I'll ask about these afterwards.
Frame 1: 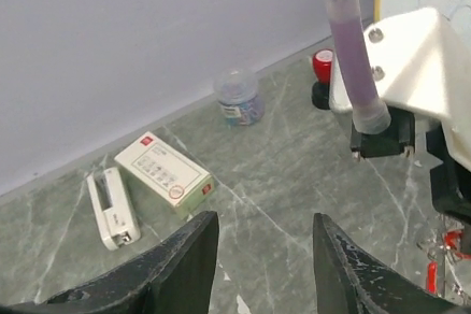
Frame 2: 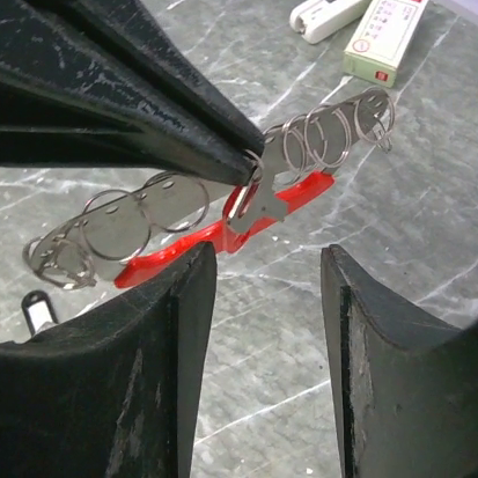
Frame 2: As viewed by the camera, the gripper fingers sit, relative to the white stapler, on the left.
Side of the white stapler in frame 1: left.
